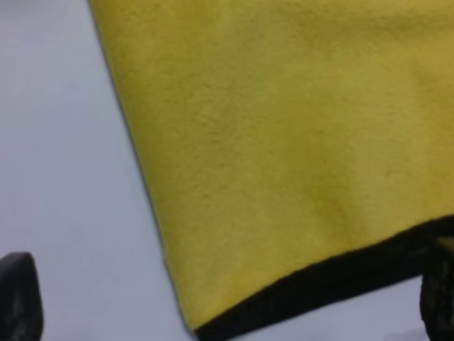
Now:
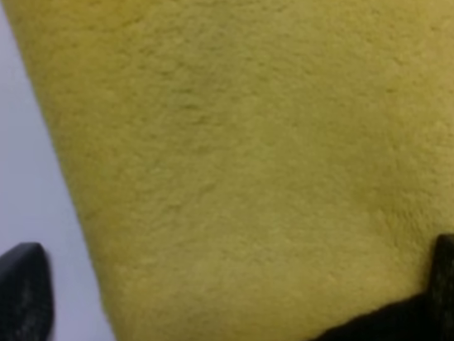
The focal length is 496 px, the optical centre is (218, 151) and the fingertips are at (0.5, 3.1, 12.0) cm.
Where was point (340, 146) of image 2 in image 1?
[295, 165]
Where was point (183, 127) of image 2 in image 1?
[212, 152]
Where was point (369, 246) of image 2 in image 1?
[315, 221]
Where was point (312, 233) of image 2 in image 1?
[283, 215]
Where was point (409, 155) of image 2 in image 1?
[333, 167]
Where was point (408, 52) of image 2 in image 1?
[330, 112]
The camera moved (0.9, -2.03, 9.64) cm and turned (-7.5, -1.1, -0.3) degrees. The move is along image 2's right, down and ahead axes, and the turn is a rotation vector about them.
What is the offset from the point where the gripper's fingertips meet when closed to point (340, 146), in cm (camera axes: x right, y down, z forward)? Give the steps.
In image 1: (295, 165)
Lens distortion: small
Corrected for the turn = (295, 165) rotated by (7.5, 1.1, 0.3) degrees = (305, 100)
Shift in y = 100 - 146 = -46 px
Pixels from centre = 100 - 151 = -51 px
Depth = (focal length * move down - pixels from centre * move ahead) / shift = (496 * (-2.03) - (-51) * 9.64) / (-46) = (-1006.88 - (-491.64)) / (-46) = -515.24 / (-46) = 11.2 cm
Right of the camera = (x - centre x) * depth / focal length = (340 - 218) * 11.2 / 496 = 2.8 cm
Down from the camera = (y - centre y) * depth / focal length = (146 - 151) * 11.2 / 496 = -0.1 cm
From the fingertips = (right, down, depth) - fingertips = (2.8, -0.1, 11.2) - (0.5, 3.1, 12.0) = (2.3, -3.2, -0.8) cm
Between the fingers? no
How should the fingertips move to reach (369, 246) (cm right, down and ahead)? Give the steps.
In image 1: (315, 221)
Lens distortion: small
Corrected for the turn = (315, 221) rotated by (7.5, 1.1, 0.3) degrees = (324, 156)
Shift in y = 156 - 246 = -90 px
Pixels from centre = 156 - 151 = 5 px
Depth = (focal length * move down - pixels from centre * move ahead) / shift = (496 * (-2.03) - 5 * 9.64) / (-90) = (-1006.88 - 48.2) / (-90) = -1055.08 / (-90) = 11.7 cm
Right of the camera = (x - centre x) * depth / focal length = (369 - 218) * 11.7 / 496 = 3.6 cm
Down from the camera = (y - centre y) * depth / focal length = (246 - 151) * 11.7 / 496 = 2.2 cm
From the fingertips = (right, down, depth) - fingertips = (3.6, 2.2, 11.7) - (0.5, 3.1, 12.0) = (3.1, -0.9, -0.3) cm
Between the fingers? maybe
